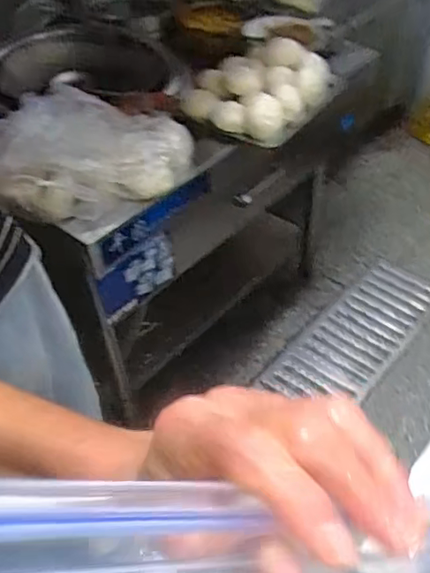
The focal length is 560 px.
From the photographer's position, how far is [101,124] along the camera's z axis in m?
0.945

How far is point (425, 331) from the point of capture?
1861mm

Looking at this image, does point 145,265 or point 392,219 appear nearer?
point 145,265

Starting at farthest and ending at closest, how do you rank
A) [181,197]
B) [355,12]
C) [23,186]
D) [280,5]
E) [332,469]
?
1. [355,12]
2. [280,5]
3. [181,197]
4. [23,186]
5. [332,469]

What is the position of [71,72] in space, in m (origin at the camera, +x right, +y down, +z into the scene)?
(-0.313, -0.465, 1.336)

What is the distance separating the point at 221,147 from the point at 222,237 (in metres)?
0.263

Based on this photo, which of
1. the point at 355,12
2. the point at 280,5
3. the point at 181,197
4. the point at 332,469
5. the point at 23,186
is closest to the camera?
the point at 332,469

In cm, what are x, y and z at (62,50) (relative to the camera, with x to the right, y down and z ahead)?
(-33.5, -51.5, 134.8)

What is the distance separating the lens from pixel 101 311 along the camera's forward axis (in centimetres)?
113.6

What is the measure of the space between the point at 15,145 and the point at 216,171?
1.319 ft

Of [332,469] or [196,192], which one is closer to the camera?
[332,469]

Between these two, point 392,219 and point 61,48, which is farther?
point 392,219

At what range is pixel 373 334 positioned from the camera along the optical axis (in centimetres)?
178.3

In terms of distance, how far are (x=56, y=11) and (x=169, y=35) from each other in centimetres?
28.6

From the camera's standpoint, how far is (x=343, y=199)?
6.483ft

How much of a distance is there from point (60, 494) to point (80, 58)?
4.376 ft

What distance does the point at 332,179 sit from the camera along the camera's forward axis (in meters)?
2.017

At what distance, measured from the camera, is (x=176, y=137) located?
1.010 meters

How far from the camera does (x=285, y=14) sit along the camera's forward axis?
148.7cm

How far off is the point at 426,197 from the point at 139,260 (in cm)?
143.2

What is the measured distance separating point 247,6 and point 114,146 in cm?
91.8

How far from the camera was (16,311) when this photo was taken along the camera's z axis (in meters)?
0.721

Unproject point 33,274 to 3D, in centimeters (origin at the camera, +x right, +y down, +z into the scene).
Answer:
(-23.3, -1.2, 75.2)
